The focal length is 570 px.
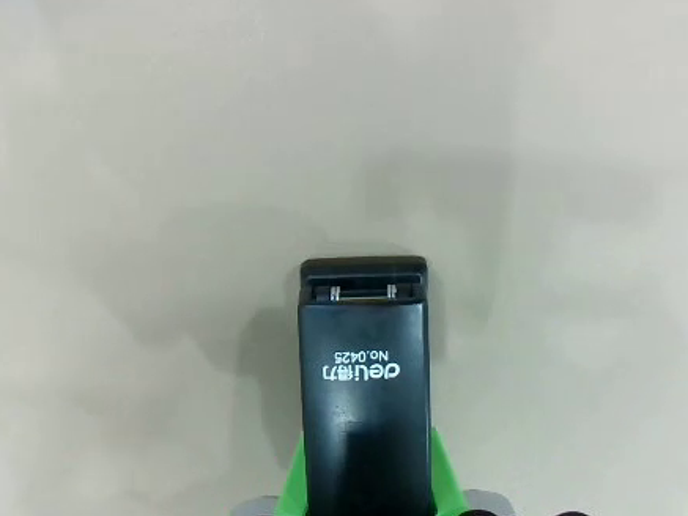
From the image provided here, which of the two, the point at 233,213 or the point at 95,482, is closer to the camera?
the point at 233,213

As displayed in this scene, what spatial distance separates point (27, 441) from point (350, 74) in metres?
0.158

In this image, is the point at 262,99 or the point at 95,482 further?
the point at 95,482

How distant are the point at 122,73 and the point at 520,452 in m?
0.160

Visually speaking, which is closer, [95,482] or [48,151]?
[48,151]

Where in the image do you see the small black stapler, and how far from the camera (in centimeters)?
[362,389], 10.9 centimeters

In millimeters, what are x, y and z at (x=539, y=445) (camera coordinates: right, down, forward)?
(61, 58, 166)

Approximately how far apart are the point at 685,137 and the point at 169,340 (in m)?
0.157

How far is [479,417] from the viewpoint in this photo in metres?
0.163

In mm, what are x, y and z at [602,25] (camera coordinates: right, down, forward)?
(66, -62, 131)

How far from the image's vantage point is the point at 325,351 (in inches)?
4.32

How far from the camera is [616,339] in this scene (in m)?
0.155

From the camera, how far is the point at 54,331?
6.24 inches

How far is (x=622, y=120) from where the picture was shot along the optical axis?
0.451 ft

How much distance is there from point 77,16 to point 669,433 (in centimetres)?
22.1

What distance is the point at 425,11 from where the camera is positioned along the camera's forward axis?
132 mm

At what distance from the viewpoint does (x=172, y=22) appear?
13.4 centimetres

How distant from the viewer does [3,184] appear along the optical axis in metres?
0.146
